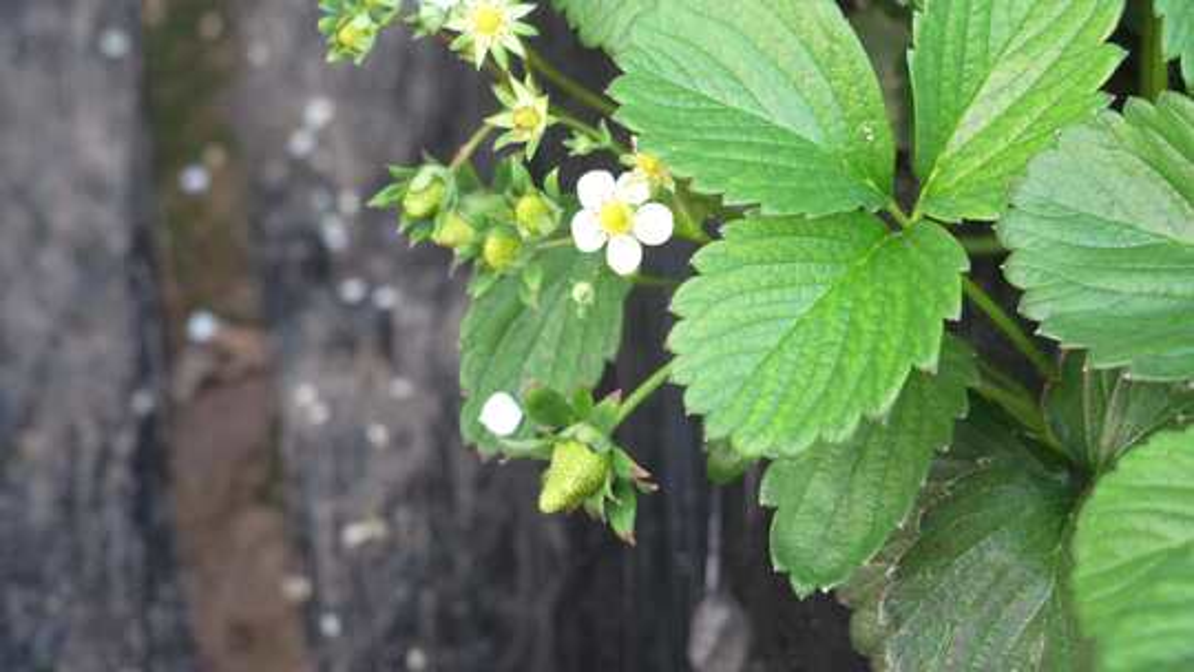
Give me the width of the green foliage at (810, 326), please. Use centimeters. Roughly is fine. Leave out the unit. 7
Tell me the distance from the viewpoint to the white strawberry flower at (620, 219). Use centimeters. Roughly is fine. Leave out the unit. 61
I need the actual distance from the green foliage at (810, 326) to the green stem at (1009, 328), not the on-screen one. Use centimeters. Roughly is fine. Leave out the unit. 6
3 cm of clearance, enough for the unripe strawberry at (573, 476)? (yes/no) yes
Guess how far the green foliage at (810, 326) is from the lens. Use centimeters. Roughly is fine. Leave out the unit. 58
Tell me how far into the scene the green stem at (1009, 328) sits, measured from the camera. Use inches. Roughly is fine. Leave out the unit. 24
